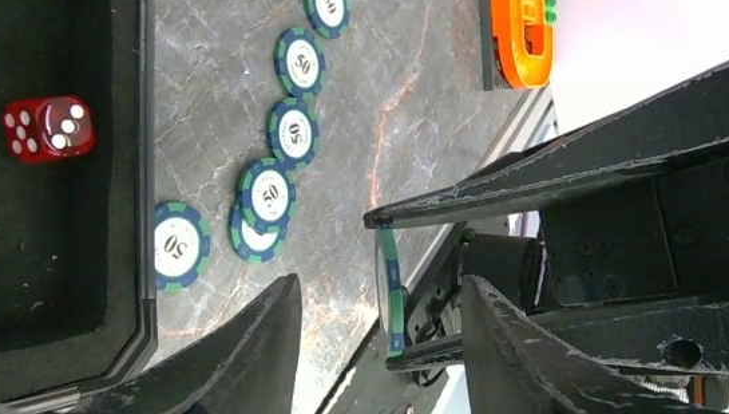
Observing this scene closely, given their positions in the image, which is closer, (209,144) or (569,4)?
(209,144)

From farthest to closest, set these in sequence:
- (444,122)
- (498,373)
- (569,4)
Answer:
(569,4), (444,122), (498,373)

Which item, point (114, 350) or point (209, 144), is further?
point (209, 144)

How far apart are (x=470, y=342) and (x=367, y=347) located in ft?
0.922

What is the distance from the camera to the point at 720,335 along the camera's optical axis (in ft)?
0.472

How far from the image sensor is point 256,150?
1.000 ft

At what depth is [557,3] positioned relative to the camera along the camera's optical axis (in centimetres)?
61.8

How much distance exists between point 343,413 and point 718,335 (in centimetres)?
27.1

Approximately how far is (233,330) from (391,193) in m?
0.313

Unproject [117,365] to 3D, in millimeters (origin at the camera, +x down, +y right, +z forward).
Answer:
(47, -73, 173)

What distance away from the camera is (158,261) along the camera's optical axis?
0.255 meters

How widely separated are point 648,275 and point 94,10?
19.2cm

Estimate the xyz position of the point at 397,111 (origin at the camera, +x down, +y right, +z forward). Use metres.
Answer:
(-0.068, 0.024, 0.414)

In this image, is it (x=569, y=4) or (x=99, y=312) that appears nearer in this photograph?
(x=99, y=312)

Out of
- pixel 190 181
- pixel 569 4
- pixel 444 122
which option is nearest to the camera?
pixel 190 181

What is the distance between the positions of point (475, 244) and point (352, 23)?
0.679 feet

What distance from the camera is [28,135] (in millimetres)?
165

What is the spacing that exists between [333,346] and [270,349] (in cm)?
26.8

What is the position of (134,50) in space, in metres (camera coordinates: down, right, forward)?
(-0.049, -0.071, 0.183)

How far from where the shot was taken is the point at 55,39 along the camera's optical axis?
0.182m

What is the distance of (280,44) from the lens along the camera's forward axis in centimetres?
31.2

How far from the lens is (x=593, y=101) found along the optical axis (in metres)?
0.677

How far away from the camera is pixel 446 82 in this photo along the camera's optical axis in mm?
475
